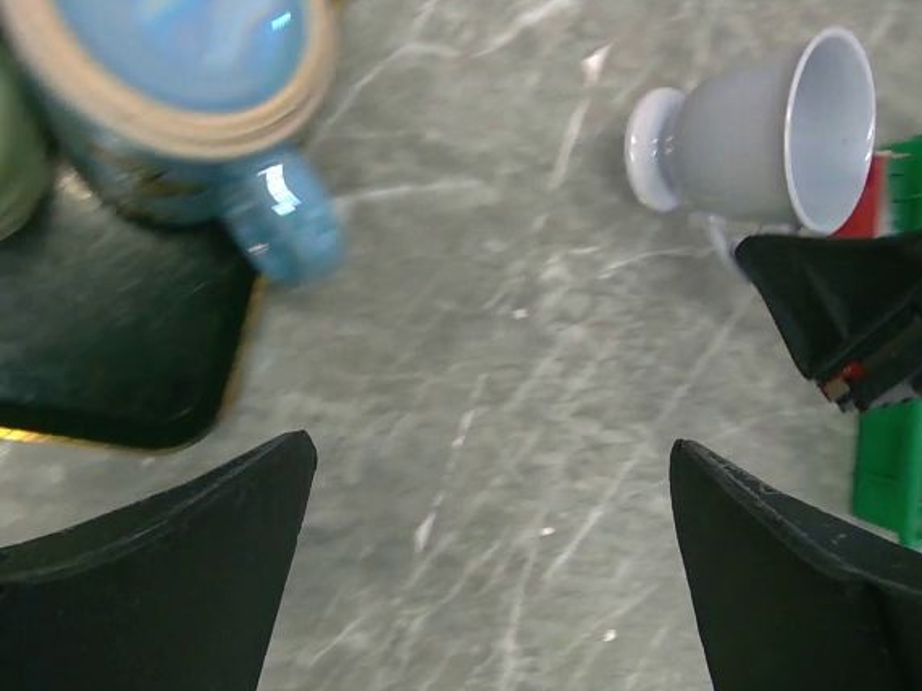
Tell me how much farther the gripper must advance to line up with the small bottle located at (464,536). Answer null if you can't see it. null
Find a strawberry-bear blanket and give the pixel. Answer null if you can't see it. null
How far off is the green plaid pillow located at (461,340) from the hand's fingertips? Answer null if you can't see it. null
Point to the blue mug, then give the depth in centimeters. Answer null if you can't see it. (178,81), 17.1cm
